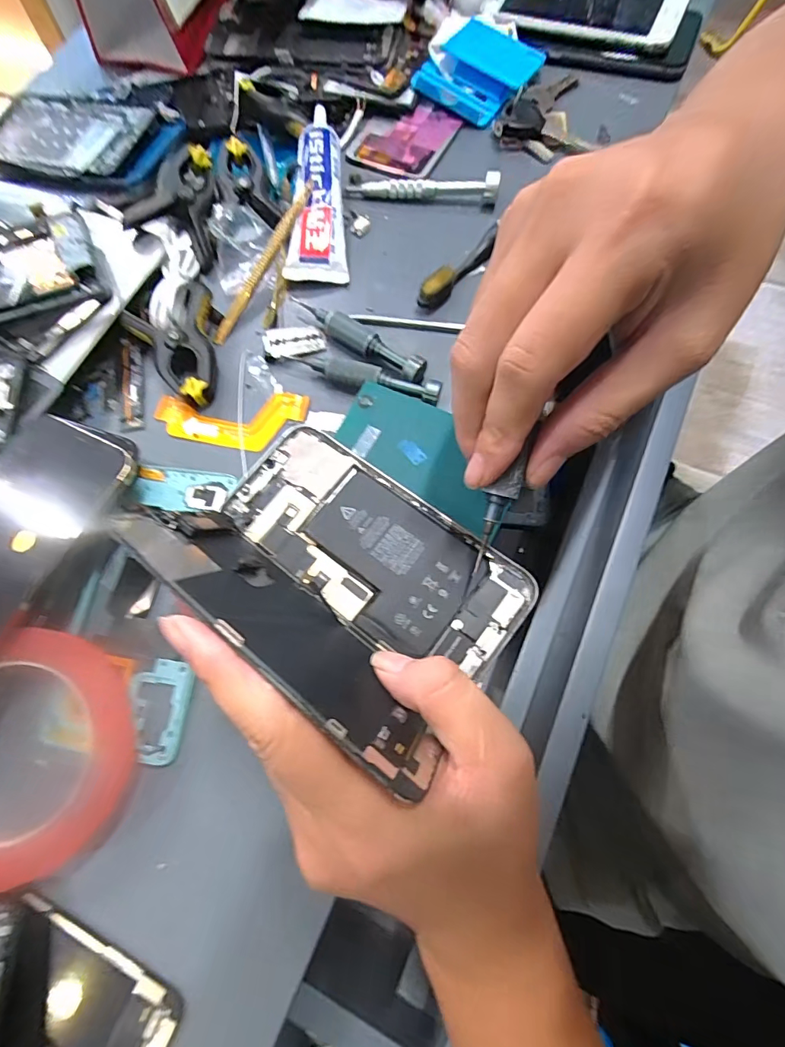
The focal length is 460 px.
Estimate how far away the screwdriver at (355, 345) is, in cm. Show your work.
Edge pixels: (296, 302), (424, 377)
True size across the view ~ 9.6 cm
Size in the image = sqrt((424 - 296)**2 + (377 - 302)**2) = 148 px
Depth = focal length * true size / size in the image = 460 * 9.6 / 148 = 29.8 cm
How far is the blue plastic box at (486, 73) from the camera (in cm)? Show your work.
Edge pixels: (430, 48), (512, 98)
True size across the view ~ 7.8 cm
Size in the image = sqrt((512 - 430)**2 + (98 - 48)**2) = 96 px
Depth = focal length * true size / size in the image = 460 * 7.8 / 96 = 37.4 cm
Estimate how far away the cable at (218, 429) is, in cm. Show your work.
Edge pixels: (155, 419), (307, 414)
True size across the view ~ 9.8 cm
Size in the image = sqrt((307 - 155)**2 + (419 - 414)**2) = 152 px
Depth = focal length * true size / size in the image = 460 * 9.8 / 152 = 29.7 cm
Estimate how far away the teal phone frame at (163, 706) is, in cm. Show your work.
Edge pixels: (168, 658), (150, 767)
True size across the view ~ 5.7 cm
Size in the image = sqrt((168 - 150)**2 + (767 - 658)**2) = 110 px
Depth = focal length * true size / size in the image = 460 * 5.7 / 110 = 23.8 cm
